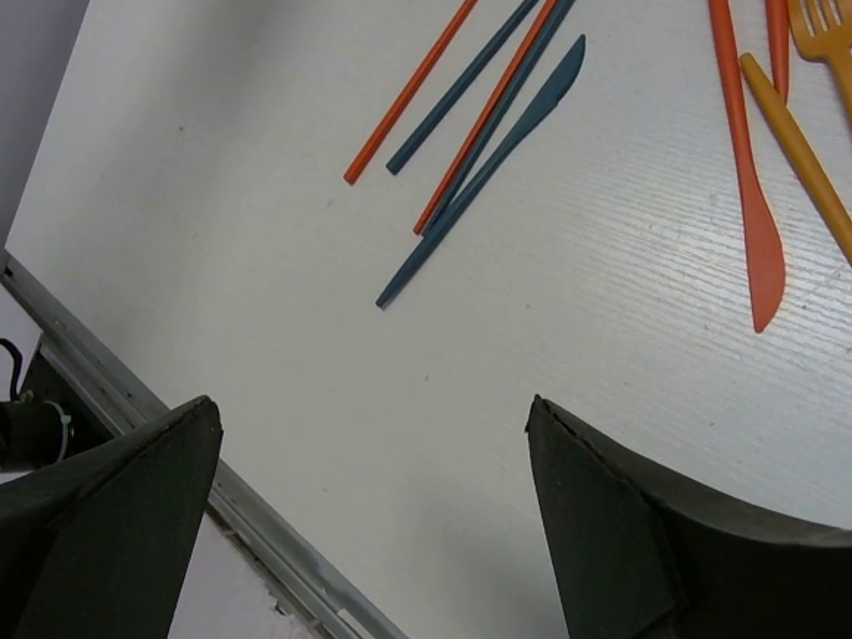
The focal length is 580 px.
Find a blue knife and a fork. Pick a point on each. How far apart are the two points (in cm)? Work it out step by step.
Blue knife: at (562, 78), depth ≈ 31.2 cm
Fork: at (827, 37), depth ≈ 24.7 cm
Gap in the image plane ≈ 9.7 cm
Depth gap = 31.2 - 24.7 = 6.5 cm
Straight-line distance = sqrt(gap in the image plane^2 + depth gap^2) = sqrt(9.7^2 + 6.5^2) = 11.7 cm
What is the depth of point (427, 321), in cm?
34.3
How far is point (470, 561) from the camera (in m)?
0.311
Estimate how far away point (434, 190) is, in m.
0.350
